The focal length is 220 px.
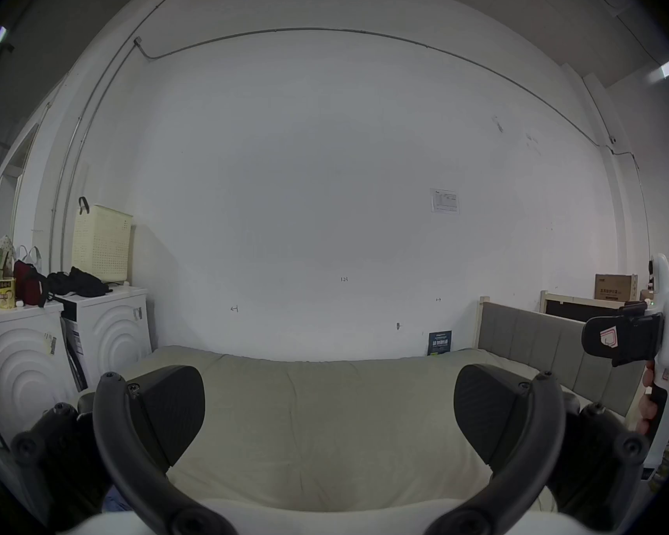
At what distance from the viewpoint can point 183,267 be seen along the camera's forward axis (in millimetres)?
1189

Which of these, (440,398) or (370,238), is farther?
(370,238)

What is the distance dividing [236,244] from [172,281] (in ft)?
1.696

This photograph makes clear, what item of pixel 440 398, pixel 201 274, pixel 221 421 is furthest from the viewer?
pixel 201 274

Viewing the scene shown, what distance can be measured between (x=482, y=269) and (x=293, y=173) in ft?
4.645

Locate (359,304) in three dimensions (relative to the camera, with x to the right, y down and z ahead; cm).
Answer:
(14.4, 21.5, 127.1)

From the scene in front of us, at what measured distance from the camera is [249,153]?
1.215 m

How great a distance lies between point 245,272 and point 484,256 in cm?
158.2

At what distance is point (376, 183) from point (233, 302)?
112.1 cm

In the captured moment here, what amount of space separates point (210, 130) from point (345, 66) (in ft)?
3.771

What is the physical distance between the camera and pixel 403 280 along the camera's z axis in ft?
4.251

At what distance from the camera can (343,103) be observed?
1262 mm

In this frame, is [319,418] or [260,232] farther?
[260,232]

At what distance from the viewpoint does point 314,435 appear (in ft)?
1.868

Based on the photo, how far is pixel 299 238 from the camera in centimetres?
124.6

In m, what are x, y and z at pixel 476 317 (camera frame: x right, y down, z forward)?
(0.985, 0.352, 1.318)

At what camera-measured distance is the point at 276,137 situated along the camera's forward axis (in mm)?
1228

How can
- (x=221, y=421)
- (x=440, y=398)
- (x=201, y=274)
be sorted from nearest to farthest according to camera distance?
(x=221, y=421) < (x=440, y=398) < (x=201, y=274)

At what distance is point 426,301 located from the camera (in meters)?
1.308

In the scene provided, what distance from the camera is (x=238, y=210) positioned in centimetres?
121.6

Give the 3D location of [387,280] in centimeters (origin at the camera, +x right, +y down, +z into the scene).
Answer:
(31.0, 7.5, 128.6)

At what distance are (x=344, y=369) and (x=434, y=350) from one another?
0.651 meters

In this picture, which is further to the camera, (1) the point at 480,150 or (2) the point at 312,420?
(1) the point at 480,150
